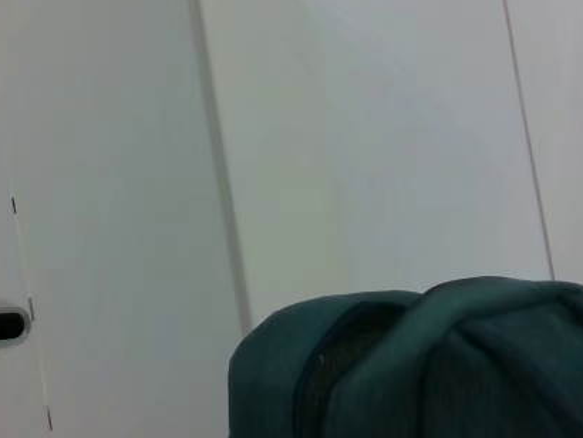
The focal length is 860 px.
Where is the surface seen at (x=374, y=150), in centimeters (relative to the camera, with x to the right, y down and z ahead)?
(9.8, -8.1, 102.7)

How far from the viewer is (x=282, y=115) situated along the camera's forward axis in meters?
1.254

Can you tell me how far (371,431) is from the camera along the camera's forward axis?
15.34 inches

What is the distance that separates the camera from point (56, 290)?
1468 mm

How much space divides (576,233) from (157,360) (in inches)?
35.87

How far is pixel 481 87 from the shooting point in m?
0.845

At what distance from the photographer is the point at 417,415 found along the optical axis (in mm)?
392

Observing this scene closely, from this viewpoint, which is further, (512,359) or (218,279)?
(218,279)

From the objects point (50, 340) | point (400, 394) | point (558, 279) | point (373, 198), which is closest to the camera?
point (400, 394)

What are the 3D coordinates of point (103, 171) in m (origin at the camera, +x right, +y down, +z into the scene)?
(-0.329, -0.084, 1.493)

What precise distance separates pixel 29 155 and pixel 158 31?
0.315 meters

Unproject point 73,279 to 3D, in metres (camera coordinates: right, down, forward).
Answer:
(-0.379, 0.105, 1.475)

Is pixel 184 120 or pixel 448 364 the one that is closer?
pixel 448 364

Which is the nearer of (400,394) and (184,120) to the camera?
(400,394)

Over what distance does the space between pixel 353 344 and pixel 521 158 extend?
45.0 centimetres

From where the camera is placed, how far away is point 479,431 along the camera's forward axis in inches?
15.52

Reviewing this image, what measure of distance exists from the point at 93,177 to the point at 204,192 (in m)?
0.195

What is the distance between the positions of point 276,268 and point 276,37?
0.362 metres

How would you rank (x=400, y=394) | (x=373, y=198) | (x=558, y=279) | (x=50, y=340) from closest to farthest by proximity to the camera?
(x=400, y=394)
(x=558, y=279)
(x=373, y=198)
(x=50, y=340)

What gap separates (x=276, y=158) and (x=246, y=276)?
289 mm

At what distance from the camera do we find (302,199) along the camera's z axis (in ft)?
4.048

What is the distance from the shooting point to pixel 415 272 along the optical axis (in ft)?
3.236

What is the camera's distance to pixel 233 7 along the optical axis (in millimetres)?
1373
